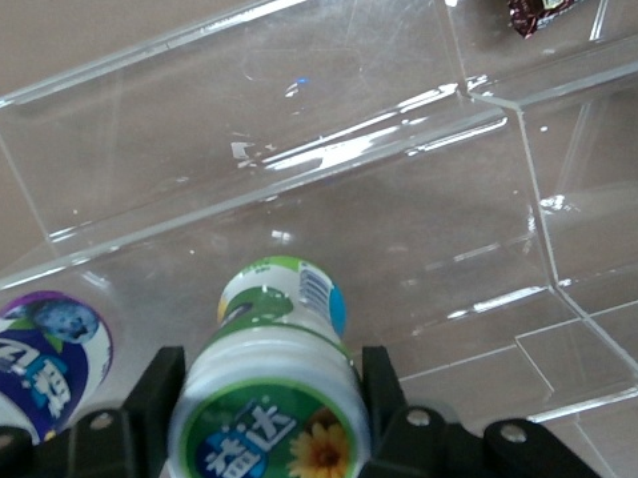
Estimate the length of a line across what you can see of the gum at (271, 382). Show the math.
Real span ≈ 4.6 cm
Endpoints: (184, 382), (357, 382)
Apparent span = 357 - 184 = 173 px
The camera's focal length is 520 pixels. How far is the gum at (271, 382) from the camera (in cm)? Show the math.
Distance from the camera = focal length * real span / apparent span = 520 * 4.6 / 173 = 13.8 cm
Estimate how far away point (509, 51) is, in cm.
27.6
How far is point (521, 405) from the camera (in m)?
0.301
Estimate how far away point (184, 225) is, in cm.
29.9
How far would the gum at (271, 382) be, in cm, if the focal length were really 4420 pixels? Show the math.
Distance from the camera = focal length * real span / apparent span = 4420 * 4.6 / 173 = 117.5 cm
